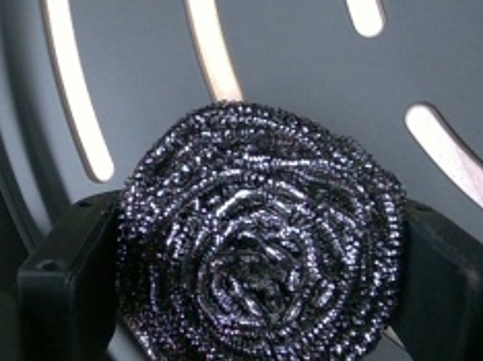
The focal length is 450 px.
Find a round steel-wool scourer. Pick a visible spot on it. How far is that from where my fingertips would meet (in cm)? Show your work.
Where the fingertips would meet: at (239, 215), depth ≈ 11.2 cm
Round steel-wool scourer: at (256, 281), depth ≈ 6.7 cm
Ahead = object depth - fingertip depth = 6.7 - 11.2 = -4.5 cm
Right of the fingertips ≈ -0.1 cm
Down from the fingertips ≈ 0.7 cm
Total distance = √(ahead² + right² + down²) = √((-4.5)² + (-0.1)² + 0.7²) = 4.6 cm
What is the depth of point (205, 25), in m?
0.120
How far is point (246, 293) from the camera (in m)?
0.067
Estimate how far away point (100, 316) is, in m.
0.075
